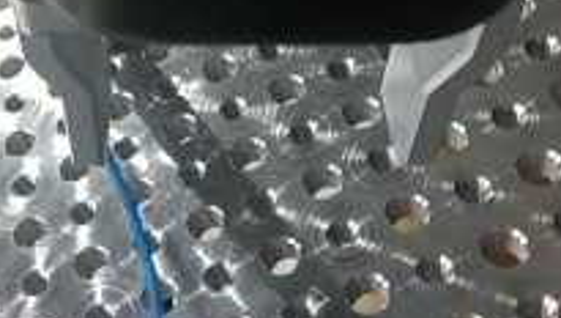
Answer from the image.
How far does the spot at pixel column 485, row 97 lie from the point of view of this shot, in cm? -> 19.1
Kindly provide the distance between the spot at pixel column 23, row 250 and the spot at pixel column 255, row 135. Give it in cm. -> 6.2
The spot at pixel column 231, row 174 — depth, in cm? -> 19.4
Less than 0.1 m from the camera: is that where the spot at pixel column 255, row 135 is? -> No
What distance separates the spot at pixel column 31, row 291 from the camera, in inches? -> 7.4
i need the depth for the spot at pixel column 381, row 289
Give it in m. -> 0.173
